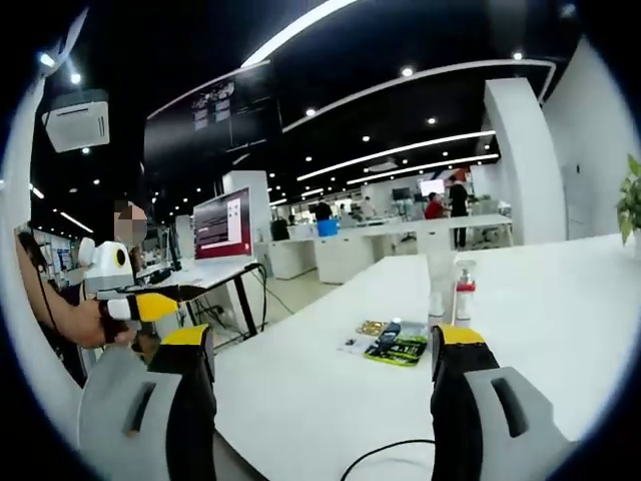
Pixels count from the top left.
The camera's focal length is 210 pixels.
> What's the range from the camera to the point at x=267, y=374? Report lengths in m. A rough figure will do.
About 0.4 m.
> Identify the one closer to the camera: the point at x=344, y=105 or the point at x=298, y=245.
The point at x=344, y=105.
> So how much further back is the point at x=326, y=289 than the point at x=481, y=253, then? Report lengths in m. A rough figure will do.
About 2.2 m.
> How far does the point at x=333, y=251 lie from the point of view of this shot? Report lengths in m. A rough figure will do.
About 3.2 m.
> How far into the scene is the point at x=435, y=120, counting from the camera? Report lengths in m. A rough figure will do.
About 3.3 m.
